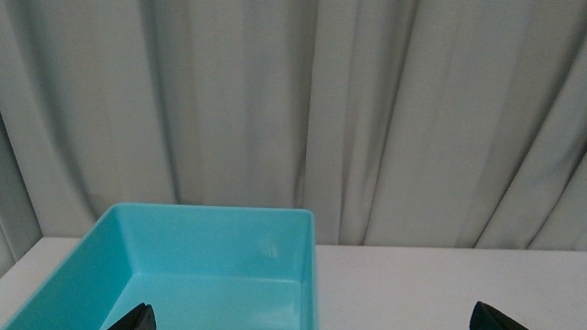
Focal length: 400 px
**Question:** Depth to the turquoise rectangular bin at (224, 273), please. Answer in millimeters.
**Answer:** The range from the camera to the turquoise rectangular bin is 503 mm.

**Question:** Should the hand be moved left or right to match up with the turquoise rectangular bin?
**Answer:** For alignment with the turquoise rectangular bin, the direction of travel is left.

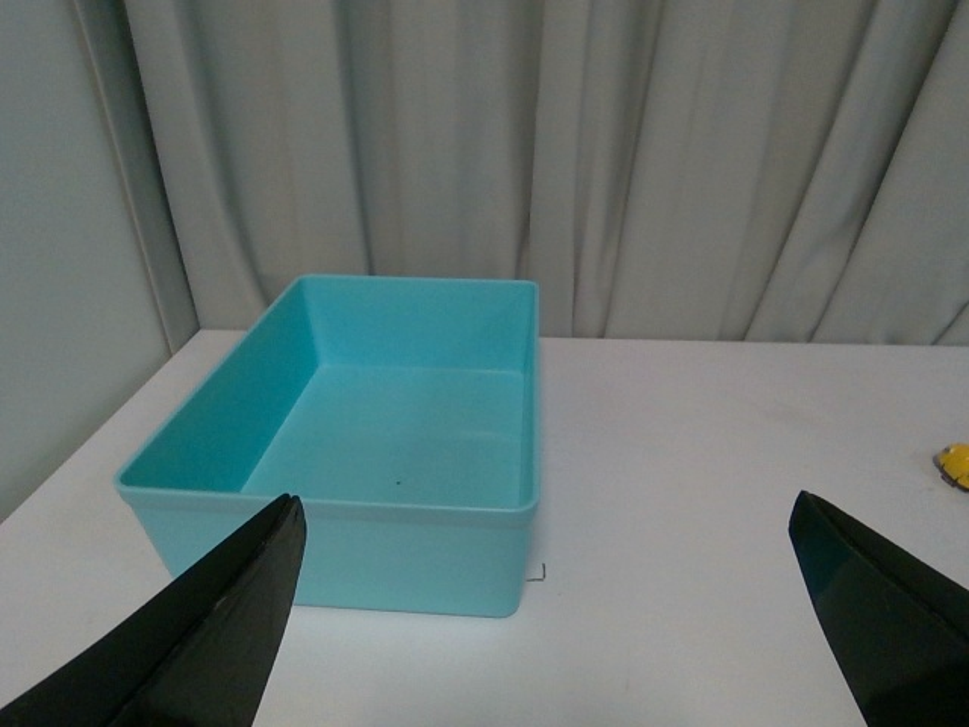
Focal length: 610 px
**Question:** Depth to the turquoise rectangular bin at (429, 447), please. Answer in millimeters.
**Answer:** The range from the camera to the turquoise rectangular bin is 518 mm.

**Question:** Should the hand be moved left or right to match up with the turquoise rectangular bin?
**Answer:** For alignment with the turquoise rectangular bin, the direction of travel is left.

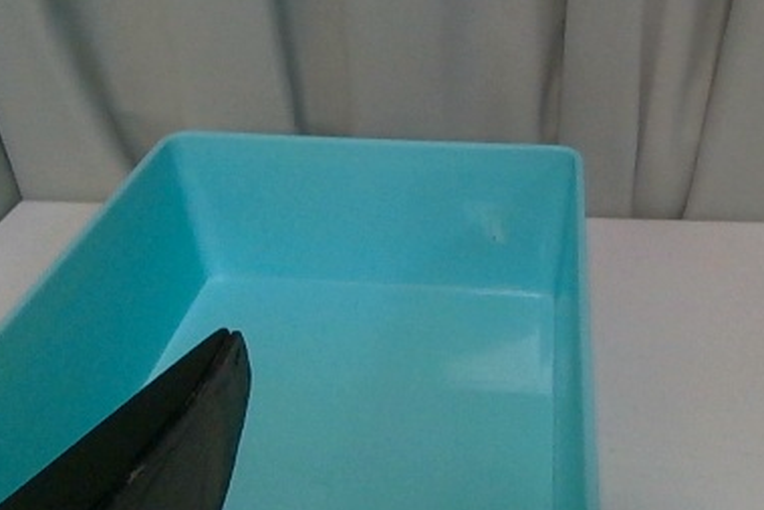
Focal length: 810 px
**Question:** Depth to the turquoise rectangular bin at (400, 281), please. Answer in millimeters.
**Answer:** The range from the camera to the turquoise rectangular bin is 499 mm.

**Question:** Should the hand be moved left or right to match up with the turquoise rectangular bin?
**Answer:** For alignment with the turquoise rectangular bin, the direction of travel is left.

